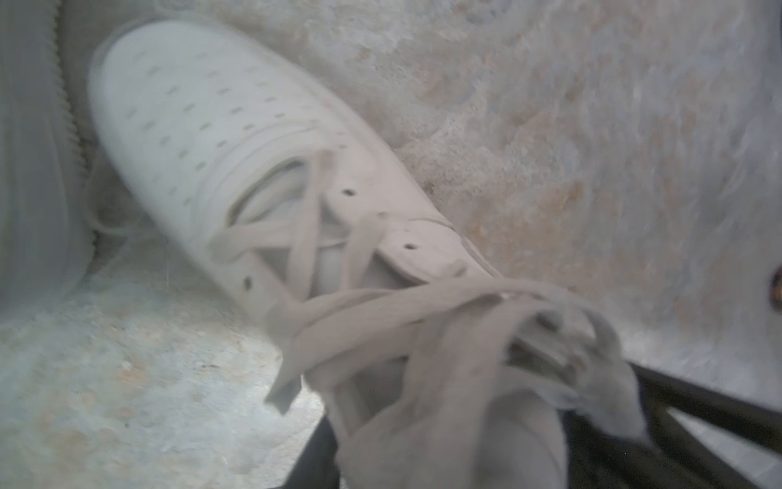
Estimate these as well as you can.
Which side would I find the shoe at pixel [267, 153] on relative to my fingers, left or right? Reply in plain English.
From the hand's current position, the shoe at pixel [267, 153] is to the left.
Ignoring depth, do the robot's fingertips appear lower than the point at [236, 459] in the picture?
No.
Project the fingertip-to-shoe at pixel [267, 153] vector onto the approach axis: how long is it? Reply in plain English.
The approach-axis offset between the TCP and the shoe at pixel [267, 153] is 2.8 centimeters.
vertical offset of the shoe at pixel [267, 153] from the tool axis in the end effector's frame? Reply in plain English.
The tool-frame vertical offset from the gripper line to the shoe at pixel [267, 153] comes out to 7.6 centimeters up.
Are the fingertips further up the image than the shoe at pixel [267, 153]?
No.
